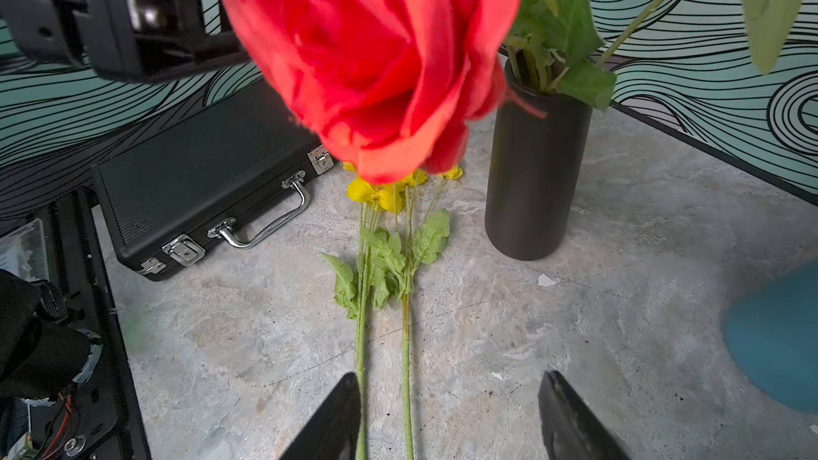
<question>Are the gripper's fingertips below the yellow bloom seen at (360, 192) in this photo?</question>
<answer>Yes.</answer>
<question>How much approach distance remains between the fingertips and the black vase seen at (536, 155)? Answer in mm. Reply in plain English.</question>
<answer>Projected onto the approach axis, the distance from the fingertips to the black vase seen at (536, 155) comes to 204 millimeters.</answer>
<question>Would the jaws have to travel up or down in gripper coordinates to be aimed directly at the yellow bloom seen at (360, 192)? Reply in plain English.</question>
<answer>To aim directly at the yellow bloom seen at (360, 192), the end effector must shift, in its own frame, down.</answer>
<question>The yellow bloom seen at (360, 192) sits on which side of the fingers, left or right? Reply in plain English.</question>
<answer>Relative to the gripper, the yellow bloom seen at (360, 192) is on the left.</answer>
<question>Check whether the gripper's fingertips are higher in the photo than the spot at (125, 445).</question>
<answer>Yes.</answer>
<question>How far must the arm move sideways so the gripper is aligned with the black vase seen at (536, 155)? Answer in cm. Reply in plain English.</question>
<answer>Seen from the wrist camera, the black vase seen at (536, 155) is offset from the fingertips by 7.7 centimeters to the right.</answer>
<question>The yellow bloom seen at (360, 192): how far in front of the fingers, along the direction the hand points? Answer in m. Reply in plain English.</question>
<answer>Along where the gripper points, the separation between its tips and the yellow bloom seen at (360, 192) is 0.332 meters.</answer>
